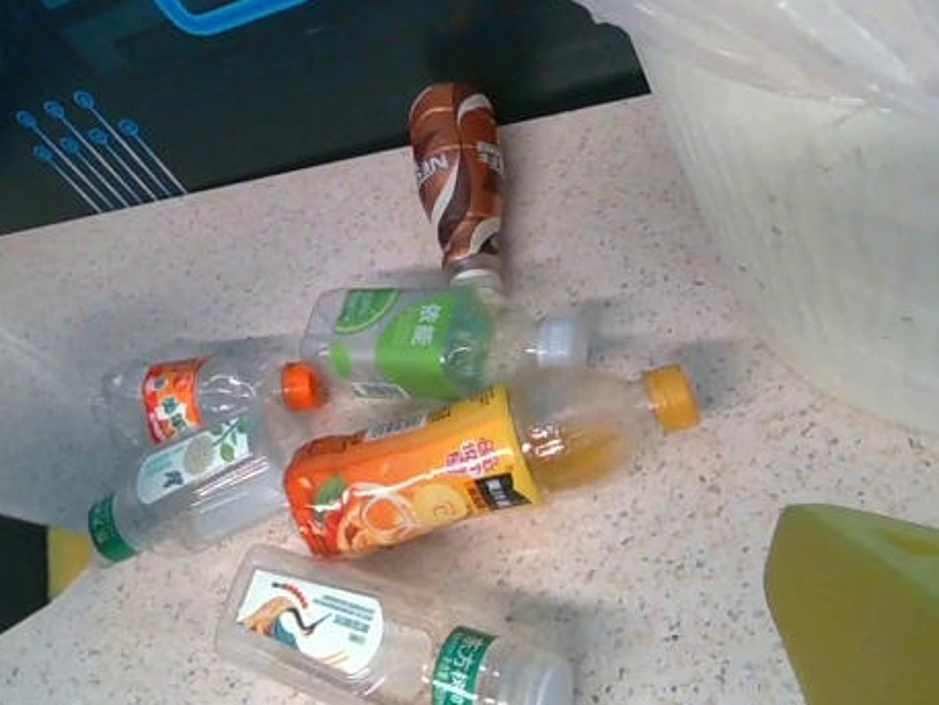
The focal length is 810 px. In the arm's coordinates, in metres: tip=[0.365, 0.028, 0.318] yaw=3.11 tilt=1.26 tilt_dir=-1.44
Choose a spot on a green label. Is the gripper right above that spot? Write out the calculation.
Green label: pixel (116, 543)
Going straight down, the gripper lands: below the picture
Error right in the picture ~ -0.297 m
Error up in the picture ~ 0.165 m
Picture right, in the arm's axes = (cos(yaw), sin(yaw)) = (cos(3.11), sin(3.11)) = (-1.000, 0.032)
Picture up, in the arm's axes = (-sin(yaw), cos(yaw)) = (-0.032, -1.000)
Move = error right * picture right + error up * picture up = -0.297 * (-1.000, 0.032) + 0.165 * (-0.032, -1.000) = (0.292, -0.175) m
Goal = tip + move = (0.365, 0.028) + (0.292, -0.175) = (0.657, -0.147) m
Distance to move = sqrt(0.292**2 + (-0.175)**2) = 0.340 m
Lined up (within 0.02 m)? 0.340 >= 0.02, so no
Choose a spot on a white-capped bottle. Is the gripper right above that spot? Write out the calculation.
White-capped bottle: pixel (440, 344)
Going straight down, the gripper lands: below the picture
Error right in the picture ~ -0.076 m
Error up in the picture ~ 0.223 m
Picture right, in the arm's axes = (cos(yaw), sin(yaw)) = (cos(3.11), sin(3.11)) = (-1.000, 0.032)
Picture up, in the arm's axes = (-sin(yaw), cos(yaw)) = (-0.032, -1.000)
Move = error right * picture right + error up * picture up = -0.076 * (-1.000, 0.032) + 0.223 * (-0.032, -1.000) = (0.069, -0.225) m
Goal = tip + move = (0.365, 0.028) + (0.069, -0.225) = (0.434, -0.197) m
Distance to move = sqrt(0.069**2 + (-0.225)**2) = 0.235 m
Lined up (within 0.02 m)? 0.235 >= 0.02, so no
